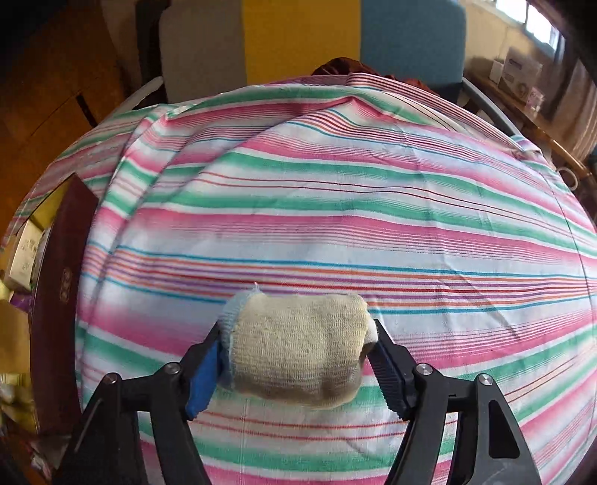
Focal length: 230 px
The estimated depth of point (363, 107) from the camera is 22.3cm.
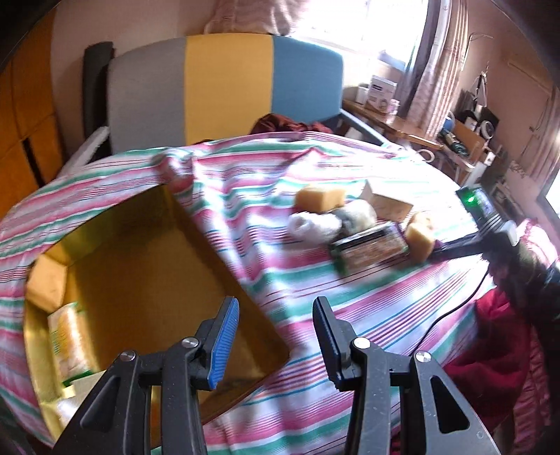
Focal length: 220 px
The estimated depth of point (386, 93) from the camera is 89.2cm.
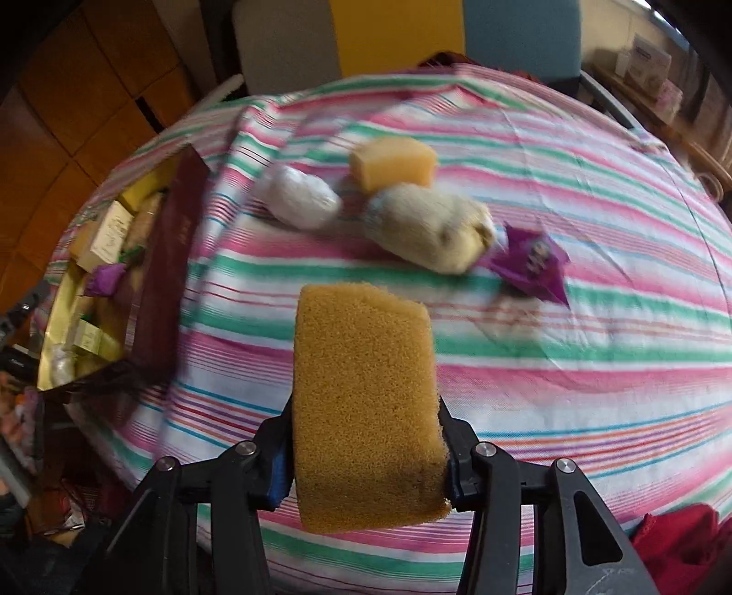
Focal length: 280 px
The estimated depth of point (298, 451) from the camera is 7.9cm.
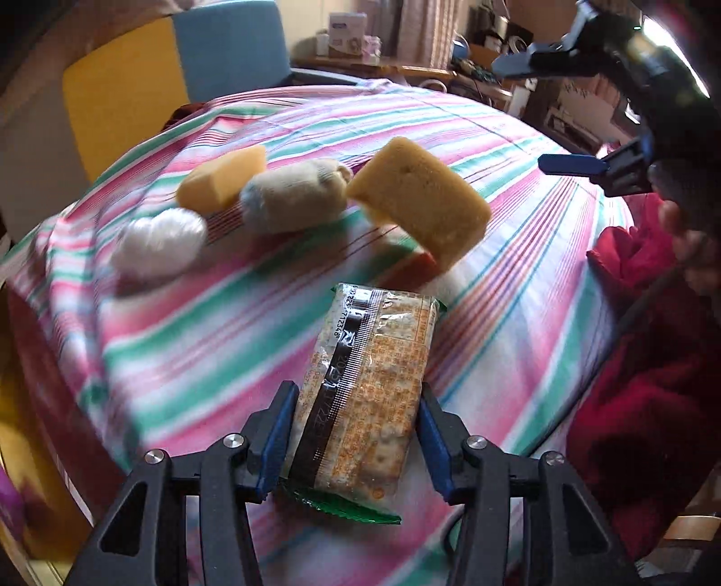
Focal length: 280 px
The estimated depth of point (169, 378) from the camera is 12.5cm.
